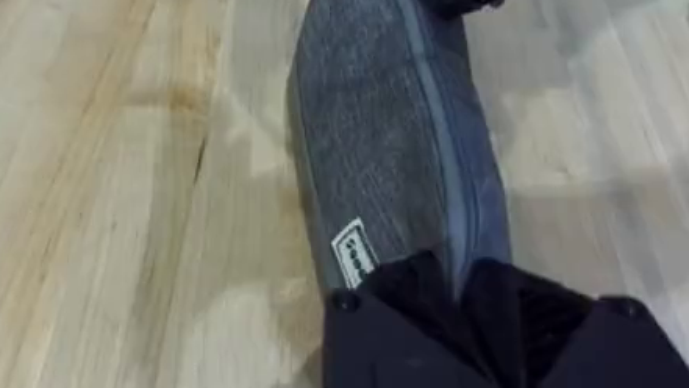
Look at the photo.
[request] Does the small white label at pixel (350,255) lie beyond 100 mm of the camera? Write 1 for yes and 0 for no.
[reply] 1
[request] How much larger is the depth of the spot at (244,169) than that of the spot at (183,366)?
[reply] Estimated 67 mm.
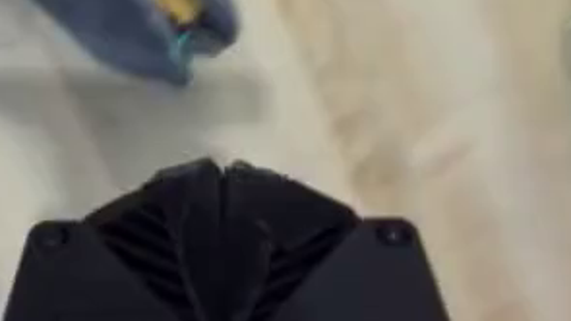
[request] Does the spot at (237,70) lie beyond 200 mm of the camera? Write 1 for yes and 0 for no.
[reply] 1
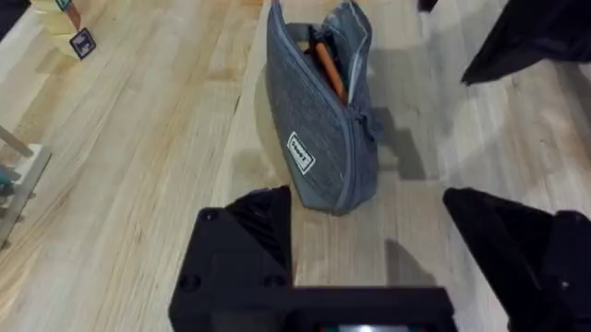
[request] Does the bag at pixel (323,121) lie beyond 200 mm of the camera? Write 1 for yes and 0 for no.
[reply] 1
